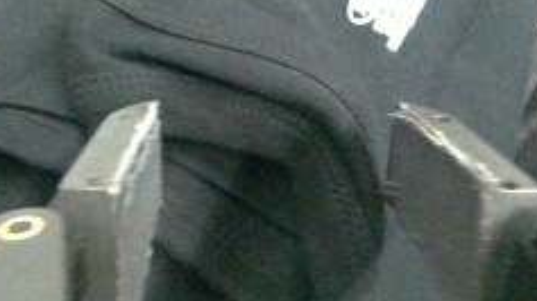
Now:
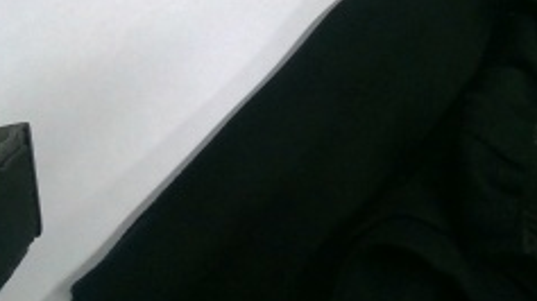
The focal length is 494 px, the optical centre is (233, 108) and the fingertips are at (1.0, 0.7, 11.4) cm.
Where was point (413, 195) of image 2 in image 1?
[32, 80]
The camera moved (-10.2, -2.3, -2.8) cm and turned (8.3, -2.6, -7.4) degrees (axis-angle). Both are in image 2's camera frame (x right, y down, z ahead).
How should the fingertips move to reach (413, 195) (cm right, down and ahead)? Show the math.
In image 1: (32, 80)
Lens distortion: small
Corrected for the turn = (32, 80) rotated by (-8.3, 2.6, 7.4) degrees = (58, 128)
Shift in x = 58 - 413 = -355 px
Pixels from centre = 58 - 233 = -175 px
Depth = (focal length * move right - pixels from centre * move ahead) / shift = (494 * (-10.2) - (-175) * (-2.8)) / (-355) = (-5038.8 - 490) / (-355) = -5528.8 / (-355) = 15.6 cm
Right of the camera = (x - centre x) * depth / focal length = (413 - 233) * 15.6 / 494 = 5.7 cm
Down from the camera = (y - centre y) * depth / focal length = (195 - 108) * 15.6 / 494 = 2.7 cm
From the fingertips = (right, down, depth) - fingertips = (5.7, 2.7, 15.6) - (1.0, 0.7, 11.4) = (4.7, 2.0, 4.2) cm
If I closed now, would that point be between the fingertips? no
